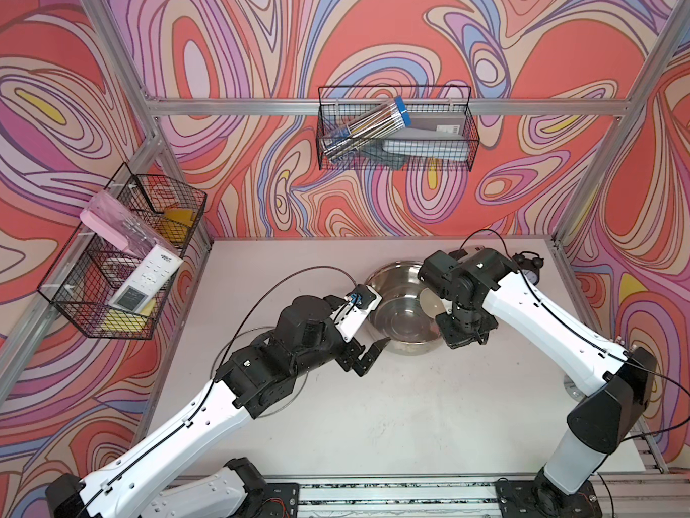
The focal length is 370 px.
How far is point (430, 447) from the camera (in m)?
0.830
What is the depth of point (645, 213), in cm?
88.1
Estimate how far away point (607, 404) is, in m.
0.432
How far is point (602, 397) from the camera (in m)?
0.432
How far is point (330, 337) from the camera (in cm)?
58.8
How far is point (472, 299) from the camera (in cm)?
56.3
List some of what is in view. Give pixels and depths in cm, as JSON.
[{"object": "aluminium base rail", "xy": [614, 516], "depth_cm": 70.5}]
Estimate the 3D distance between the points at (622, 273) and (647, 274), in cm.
8.6
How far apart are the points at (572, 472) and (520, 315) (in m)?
0.301
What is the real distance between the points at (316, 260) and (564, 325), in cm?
89.2
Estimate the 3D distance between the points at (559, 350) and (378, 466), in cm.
50.7
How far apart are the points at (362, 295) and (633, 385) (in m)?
0.385
